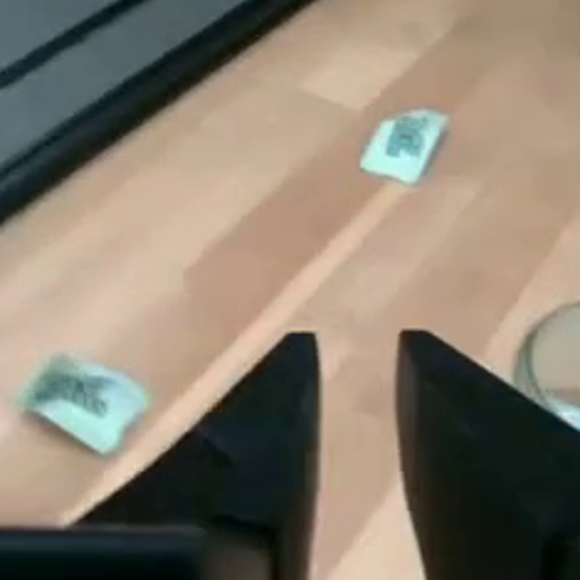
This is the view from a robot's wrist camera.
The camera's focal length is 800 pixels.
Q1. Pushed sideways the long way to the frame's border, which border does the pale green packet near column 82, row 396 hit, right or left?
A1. right

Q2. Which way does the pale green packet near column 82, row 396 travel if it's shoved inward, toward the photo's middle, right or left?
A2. right

